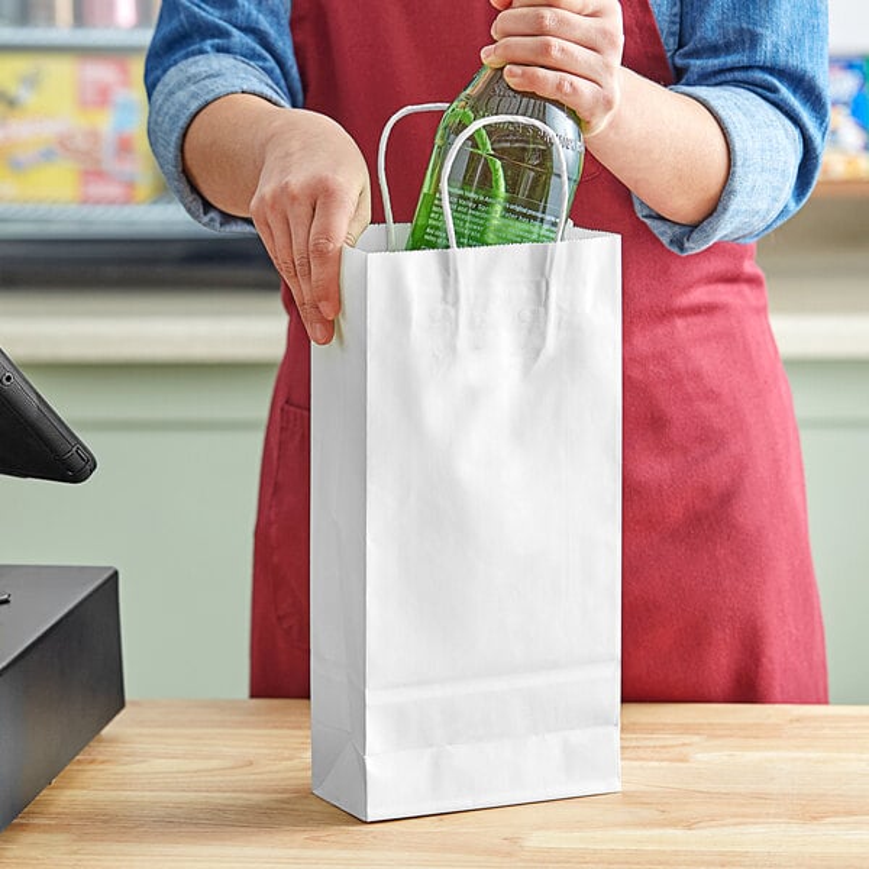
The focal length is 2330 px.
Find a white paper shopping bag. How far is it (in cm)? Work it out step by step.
Pixel: (468, 526)
Edges: (451, 808), (481, 248)
Apparent size = √((481 − 451)² + (808 − 248)²) = 561 px
Real size ≈ 31.3 cm
Distance from the camera = focal length × real size / apparent size = 2330 × 31.3 / 561 = 130.0 cm
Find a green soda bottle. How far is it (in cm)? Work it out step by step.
Pixel: (498, 170)
Edges: (445, 246), (548, 100)
Apparent size = √((548 − 445)² + (246 − 100)²) = 179 px
Real size ≈ 10.2 cm
Distance from the camera = focal length × real size / apparent size = 2330 × 10.2 / 179 = 132.8 cm
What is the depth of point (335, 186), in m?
1.320
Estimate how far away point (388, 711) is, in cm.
129.6
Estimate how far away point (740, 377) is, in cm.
172.0
